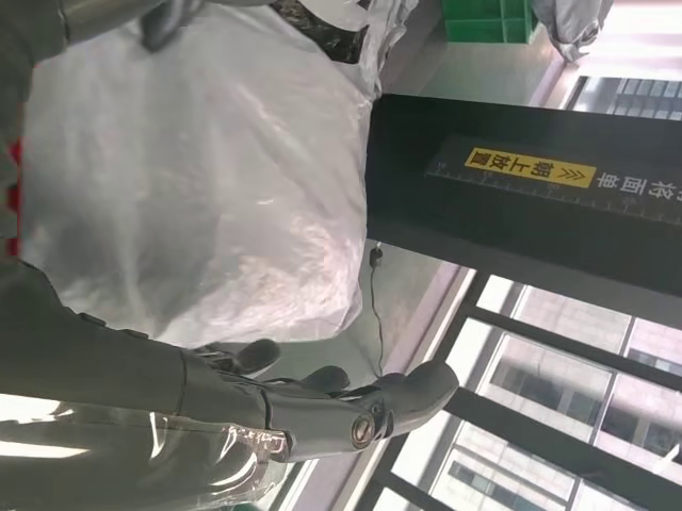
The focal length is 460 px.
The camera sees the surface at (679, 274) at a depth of 10.9 inches.
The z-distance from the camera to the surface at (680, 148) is 12.4 inches.
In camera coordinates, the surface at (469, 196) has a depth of 14.0 inches.
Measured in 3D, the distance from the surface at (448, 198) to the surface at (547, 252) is 3.4 inches.
